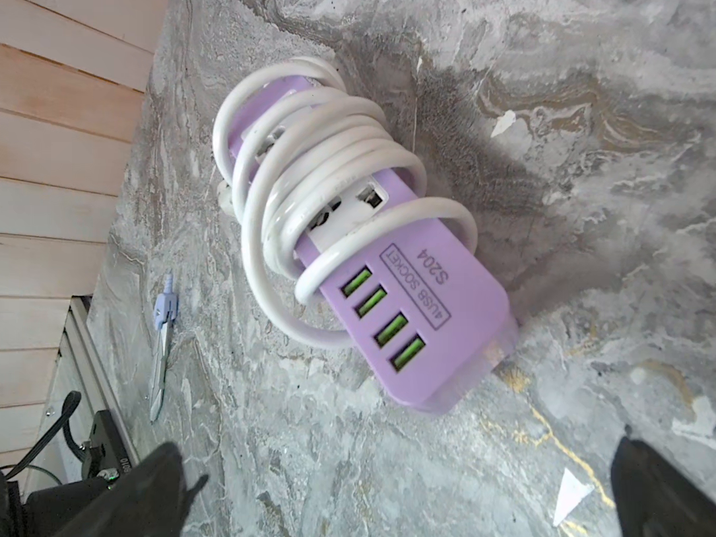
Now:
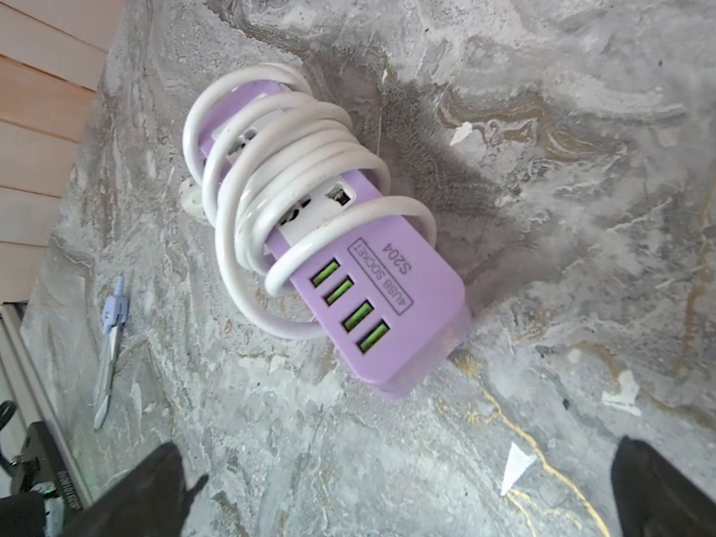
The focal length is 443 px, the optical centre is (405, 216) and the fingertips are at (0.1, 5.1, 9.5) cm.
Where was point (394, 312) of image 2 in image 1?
[430, 326]
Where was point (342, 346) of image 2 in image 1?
[374, 363]
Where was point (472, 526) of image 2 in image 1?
out of view
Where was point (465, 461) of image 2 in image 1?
[513, 484]
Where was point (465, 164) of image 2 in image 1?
[508, 158]
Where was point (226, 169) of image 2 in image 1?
[254, 171]
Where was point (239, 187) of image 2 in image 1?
[265, 190]
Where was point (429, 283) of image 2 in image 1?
[469, 294]
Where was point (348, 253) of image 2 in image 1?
[380, 260]
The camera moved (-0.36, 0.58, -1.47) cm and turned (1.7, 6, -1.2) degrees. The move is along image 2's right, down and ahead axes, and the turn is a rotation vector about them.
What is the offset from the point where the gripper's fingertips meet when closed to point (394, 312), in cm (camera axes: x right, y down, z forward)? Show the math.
Match in image 1: (430, 326)
Lens distortion: small
With the camera's turn undone = (430, 326) rotated by (-1.7, -6, 1.2) degrees = (381, 340)
Parallax in y = 340 − 312 = 28 px
Pixels from centre = 340 − 216 = 124 px
Depth = (focal length × move down − pixels from centre × move ahead) / parallax = (443 × 0.58 − 124 × (-1.47)) / 28 = (256.94 − (-182.28)) / 28 = 439.22 / 28 = 15.7 cm
Right of the camera ≈ -0.4 cm
Down from the camera ≈ 3.2 cm
From the fingertips = (right, down, depth) − fingertips = (-0.4, 3.2, 15.7) − (0.1, 5.1, 9.5) = (-0.5, -1.9, 6.2) cm
Between the fingers? no
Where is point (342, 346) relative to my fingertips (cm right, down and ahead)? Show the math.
Match in image 1: (374, 363)
Lens distortion: small
With the camera's turn undone = (374, 363) rotated by (-1.7, -6, 1.2) degrees = (323, 379)
Parallax in y = 379 − 346 = 33 px
Pixels from centre = 379 − 216 = 163 px
Depth = (focal length × move down − pixels from centre × move ahead) / parallax = (443 × 0.58 − 163 × (-1.47)) / 33 = (256.94 − (-239.61)) / 33 = 496.55 / 33 = 15.0 cm
Right of the camera ≈ -2.2 cm
Down from the camera ≈ 4.1 cm
From the fingertips = (right, down, depth) − fingertips = (-2.2, 4.1, 15.0) − (0.1, 5.1, 9.5) = (-2.3, -1.0, 5.5) cm
Between the fingers? no
